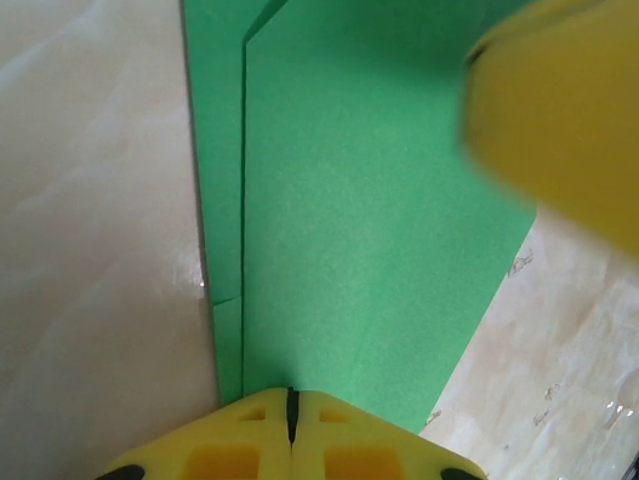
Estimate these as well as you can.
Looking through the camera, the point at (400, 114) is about 0.10m away.
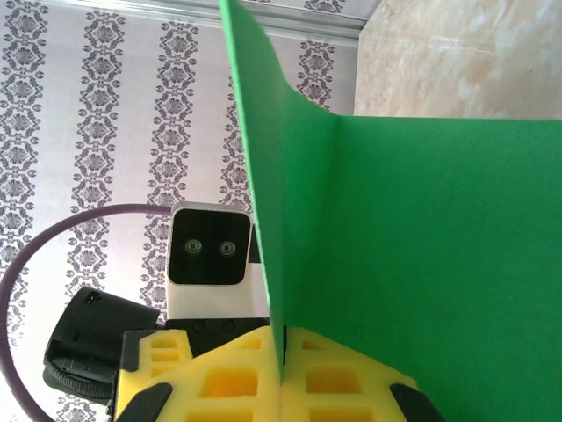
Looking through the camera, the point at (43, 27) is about 0.62m away.
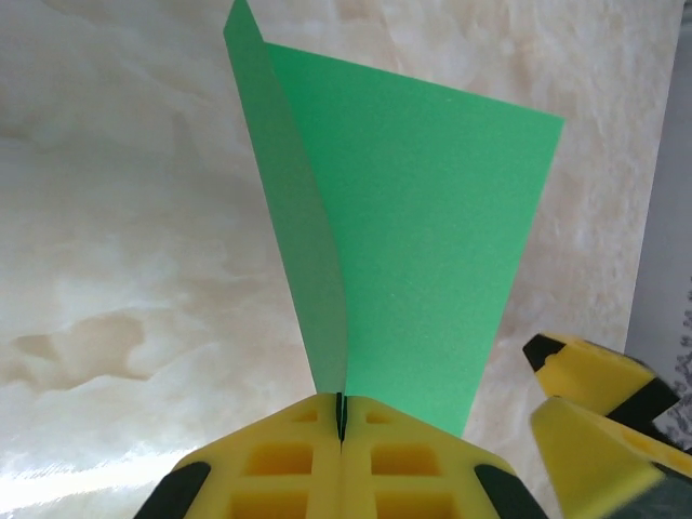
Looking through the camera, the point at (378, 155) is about 0.09m away.
